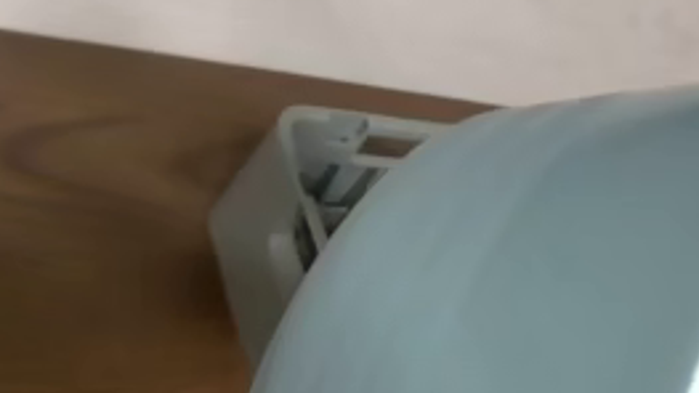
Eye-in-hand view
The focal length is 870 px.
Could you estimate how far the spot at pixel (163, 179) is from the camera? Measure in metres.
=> It's roughly 0.585 meters from the lens.
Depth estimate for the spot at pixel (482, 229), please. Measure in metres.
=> 0.077 meters or so.
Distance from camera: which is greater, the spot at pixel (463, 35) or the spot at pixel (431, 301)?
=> Probably the spot at pixel (463, 35).
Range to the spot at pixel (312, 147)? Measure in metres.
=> It's roughly 0.551 meters from the lens.
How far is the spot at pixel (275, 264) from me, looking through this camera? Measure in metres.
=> The spot at pixel (275, 264) sits about 0.509 meters away.
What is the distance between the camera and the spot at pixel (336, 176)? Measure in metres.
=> About 0.580 meters.
